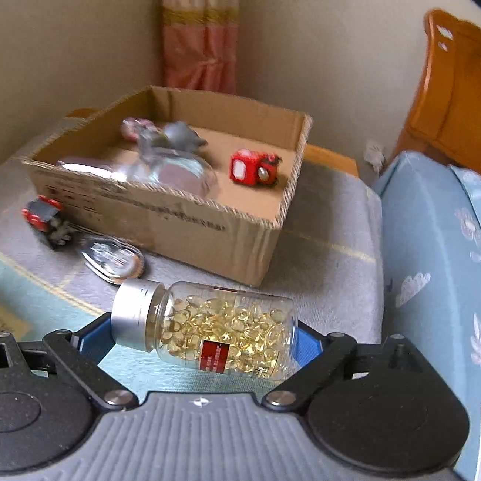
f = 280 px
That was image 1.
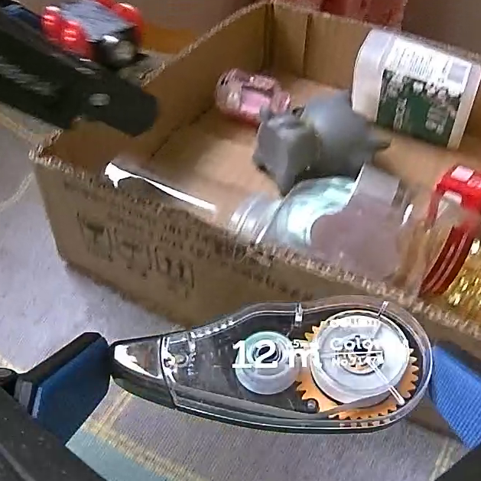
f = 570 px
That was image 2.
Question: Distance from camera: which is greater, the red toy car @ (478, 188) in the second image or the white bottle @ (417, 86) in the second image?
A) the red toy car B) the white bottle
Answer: B

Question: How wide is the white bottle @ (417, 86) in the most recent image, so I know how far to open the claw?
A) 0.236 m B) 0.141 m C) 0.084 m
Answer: C

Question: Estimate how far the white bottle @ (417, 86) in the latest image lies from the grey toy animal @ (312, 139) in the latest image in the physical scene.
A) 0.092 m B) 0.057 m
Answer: A

